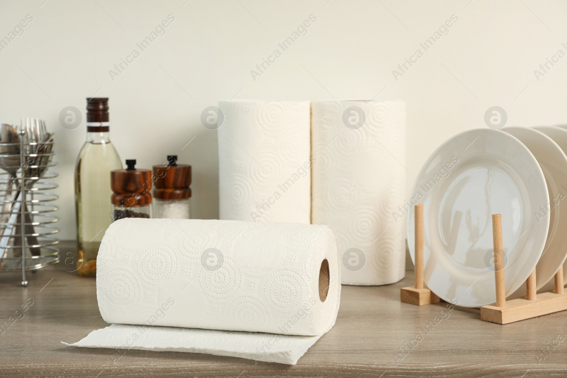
Input: From this photo, how wide is the white ceramic plate @ 470,210?
Output: ~20.1cm
Input: How wide is the second standing paper towel roll @ 362,186 where the fingers would close on it?
Output: ~11.3cm
Input: width of the wooden pepper grinder @ 172,190?
Output: ~4.7cm
